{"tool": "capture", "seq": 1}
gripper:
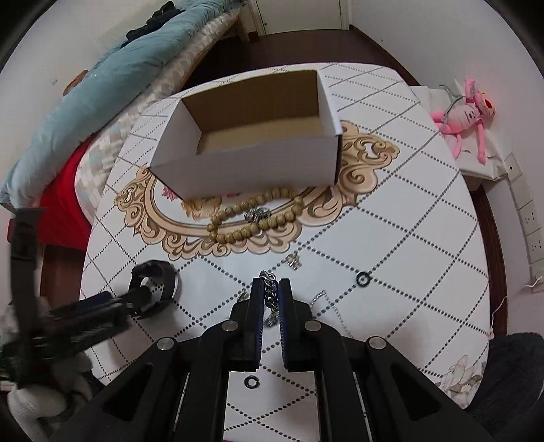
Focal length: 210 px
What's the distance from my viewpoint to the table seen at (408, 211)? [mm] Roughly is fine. approximately 177 mm
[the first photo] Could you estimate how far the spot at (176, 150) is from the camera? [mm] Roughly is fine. approximately 211 mm
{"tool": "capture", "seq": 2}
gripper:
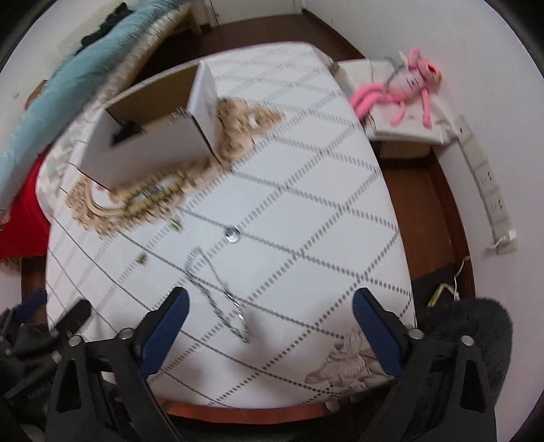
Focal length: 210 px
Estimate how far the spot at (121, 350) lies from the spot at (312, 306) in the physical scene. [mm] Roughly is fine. approximately 152 mm
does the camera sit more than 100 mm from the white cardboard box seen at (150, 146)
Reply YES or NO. YES
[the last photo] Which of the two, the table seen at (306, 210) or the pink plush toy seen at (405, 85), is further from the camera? the pink plush toy
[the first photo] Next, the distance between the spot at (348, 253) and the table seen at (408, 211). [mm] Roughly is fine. approximately 80 mm
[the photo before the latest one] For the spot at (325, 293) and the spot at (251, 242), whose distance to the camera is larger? the spot at (251, 242)
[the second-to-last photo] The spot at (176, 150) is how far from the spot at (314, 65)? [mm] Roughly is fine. approximately 304 mm
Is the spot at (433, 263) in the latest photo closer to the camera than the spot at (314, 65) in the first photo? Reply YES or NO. NO
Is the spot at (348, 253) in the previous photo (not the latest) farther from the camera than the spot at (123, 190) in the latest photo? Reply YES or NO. NO
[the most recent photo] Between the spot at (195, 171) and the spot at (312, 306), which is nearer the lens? the spot at (312, 306)
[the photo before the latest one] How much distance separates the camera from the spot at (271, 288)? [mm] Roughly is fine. approximately 124 mm
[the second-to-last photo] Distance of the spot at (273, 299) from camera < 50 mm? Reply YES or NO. NO
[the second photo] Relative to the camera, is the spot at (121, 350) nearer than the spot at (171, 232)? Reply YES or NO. YES
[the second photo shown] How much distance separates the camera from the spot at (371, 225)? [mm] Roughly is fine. approximately 185 mm
